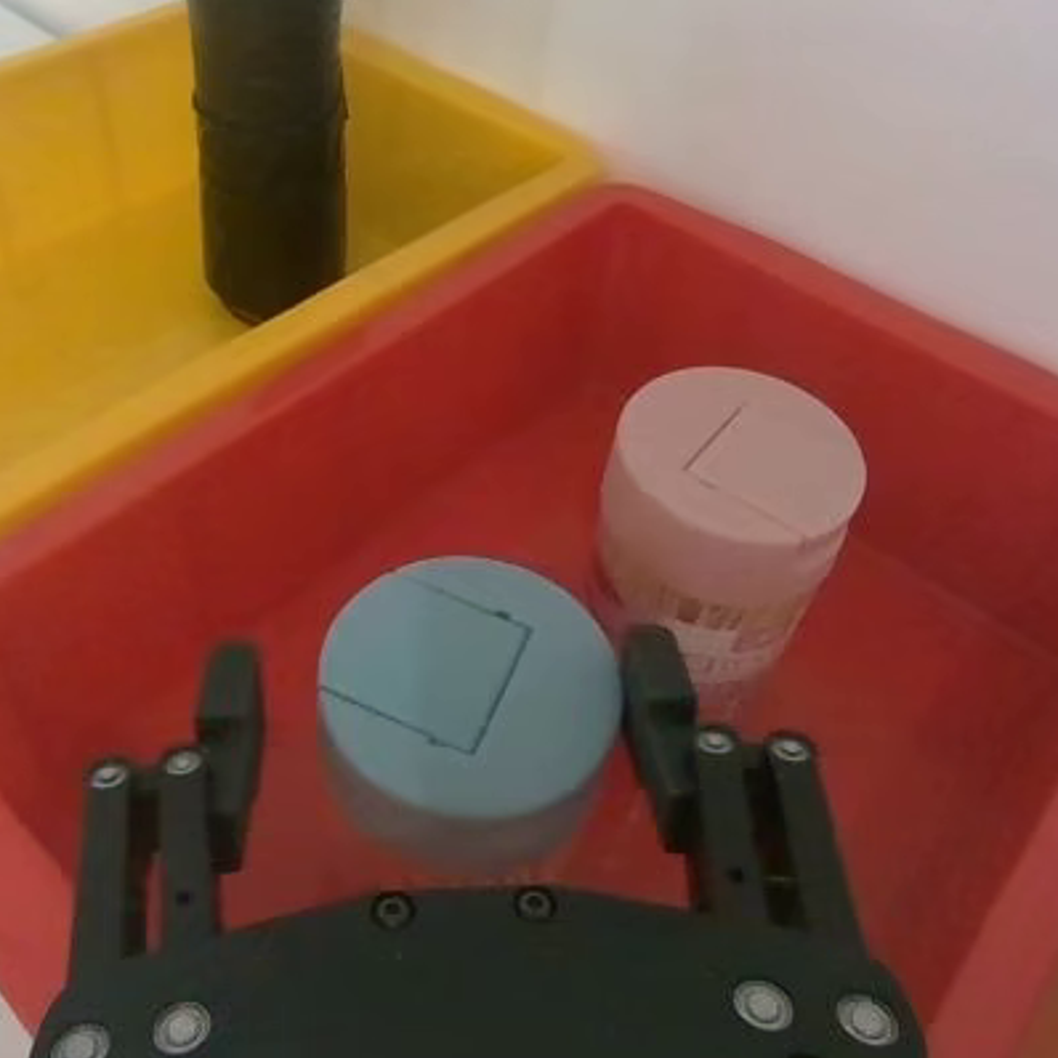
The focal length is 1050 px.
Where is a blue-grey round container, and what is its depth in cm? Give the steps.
Position in the image: (458, 703)
Opposite edges: (427, 861), (502, 562)
Apparent size = √((502 − 427)² + (861 − 562)²) = 308 px
Physical size ≈ 5.0 cm
Depth = focal length × physical size / apparent size = 1050 × 5.0 / 308 = 17.0 cm
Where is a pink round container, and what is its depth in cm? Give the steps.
Position in the image: (724, 498)
Opposite edges: (608, 463), (817, 589)
Apparent size = √((817 − 608)² + (589 − 463)²) = 244 px
Physical size ≈ 4.8 cm
Depth = focal length × physical size / apparent size = 1050 × 4.8 / 244 = 20.7 cm
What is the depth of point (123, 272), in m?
0.37
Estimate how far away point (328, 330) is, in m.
0.25
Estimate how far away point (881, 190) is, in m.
0.26
